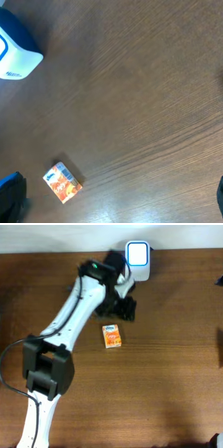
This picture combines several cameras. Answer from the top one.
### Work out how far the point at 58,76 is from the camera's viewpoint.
397 mm.

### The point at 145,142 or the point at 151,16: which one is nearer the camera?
The point at 151,16.

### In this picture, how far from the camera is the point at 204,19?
261 mm.

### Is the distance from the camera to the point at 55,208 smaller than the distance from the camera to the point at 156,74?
No.

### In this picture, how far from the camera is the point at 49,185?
448 mm.

